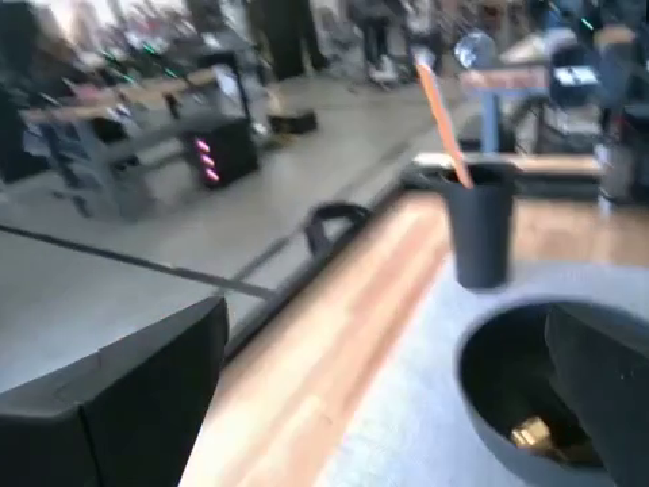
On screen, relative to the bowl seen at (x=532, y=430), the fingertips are higher.
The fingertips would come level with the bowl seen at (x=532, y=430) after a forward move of 15 centimeters.
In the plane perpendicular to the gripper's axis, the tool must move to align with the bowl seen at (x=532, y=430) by 11 centimeters right and 17 centimeters down.
